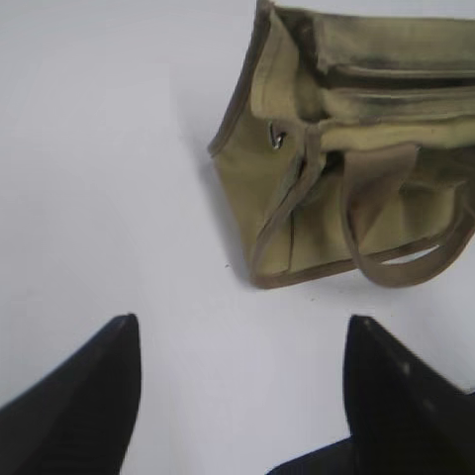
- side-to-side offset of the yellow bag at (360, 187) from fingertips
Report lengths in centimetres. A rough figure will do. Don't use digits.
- six centimetres right
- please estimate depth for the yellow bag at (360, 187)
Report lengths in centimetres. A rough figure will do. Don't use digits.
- twenty-six centimetres
